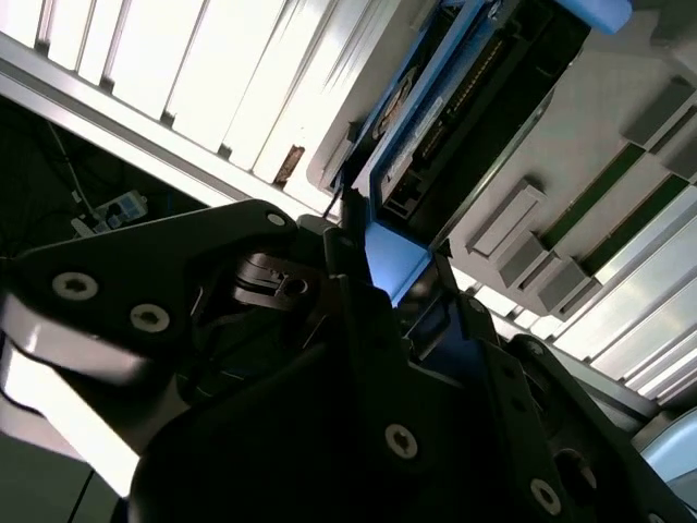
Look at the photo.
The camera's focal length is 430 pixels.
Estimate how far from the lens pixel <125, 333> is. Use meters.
Approx. 0.062 m.
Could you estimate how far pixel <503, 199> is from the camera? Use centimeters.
Approx. 27.4 cm.
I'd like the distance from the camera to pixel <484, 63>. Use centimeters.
Approx. 11.0 cm.
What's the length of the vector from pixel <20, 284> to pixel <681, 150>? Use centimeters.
Approx. 31.6 cm.
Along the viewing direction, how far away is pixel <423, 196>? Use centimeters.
Approx. 12.6 cm.
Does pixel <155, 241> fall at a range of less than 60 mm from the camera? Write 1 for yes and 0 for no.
0
